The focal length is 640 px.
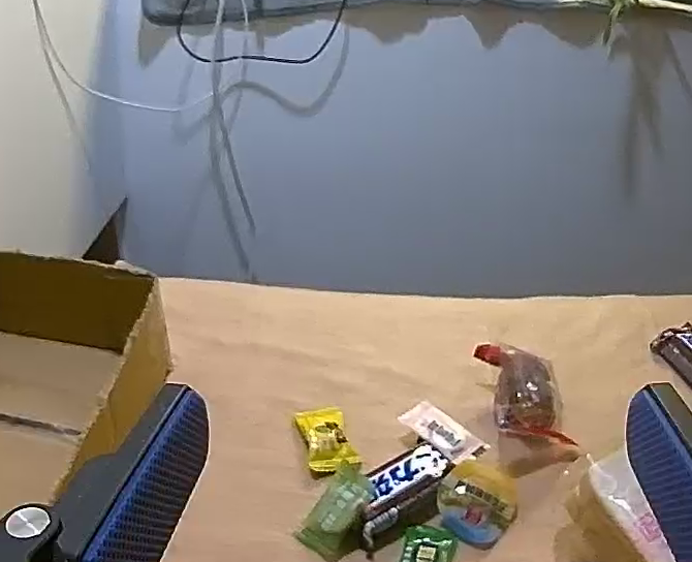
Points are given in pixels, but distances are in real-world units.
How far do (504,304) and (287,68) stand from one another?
1.492 ft

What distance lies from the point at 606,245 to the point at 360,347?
0.588 metres

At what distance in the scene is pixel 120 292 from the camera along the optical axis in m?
0.365

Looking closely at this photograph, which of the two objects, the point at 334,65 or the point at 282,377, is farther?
the point at 334,65

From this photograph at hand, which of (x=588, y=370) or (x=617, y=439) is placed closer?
(x=617, y=439)

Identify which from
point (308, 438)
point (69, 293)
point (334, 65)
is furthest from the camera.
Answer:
point (334, 65)

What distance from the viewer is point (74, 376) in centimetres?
36.5

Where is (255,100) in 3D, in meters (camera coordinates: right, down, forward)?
(-0.118, -0.227, 0.783)

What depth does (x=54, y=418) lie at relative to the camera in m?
0.335

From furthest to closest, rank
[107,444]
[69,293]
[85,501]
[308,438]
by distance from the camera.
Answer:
[69,293], [308,438], [107,444], [85,501]

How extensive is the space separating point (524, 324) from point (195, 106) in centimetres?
54.6

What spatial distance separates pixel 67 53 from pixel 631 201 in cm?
75.3

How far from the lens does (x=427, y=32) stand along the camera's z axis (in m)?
0.723

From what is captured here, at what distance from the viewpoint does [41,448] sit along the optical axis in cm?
31.4

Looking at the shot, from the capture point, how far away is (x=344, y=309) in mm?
441

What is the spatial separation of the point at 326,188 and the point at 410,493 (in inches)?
23.45

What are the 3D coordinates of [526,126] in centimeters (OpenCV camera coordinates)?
(23.1, -19.8, 77.8)

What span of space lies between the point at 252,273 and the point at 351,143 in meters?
0.247

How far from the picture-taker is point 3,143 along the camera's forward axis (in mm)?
525

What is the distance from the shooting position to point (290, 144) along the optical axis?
0.811 m

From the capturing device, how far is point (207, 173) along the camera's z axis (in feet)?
2.758

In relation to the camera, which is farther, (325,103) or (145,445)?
(325,103)

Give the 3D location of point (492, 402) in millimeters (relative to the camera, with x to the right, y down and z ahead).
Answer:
(86, 73, 368)
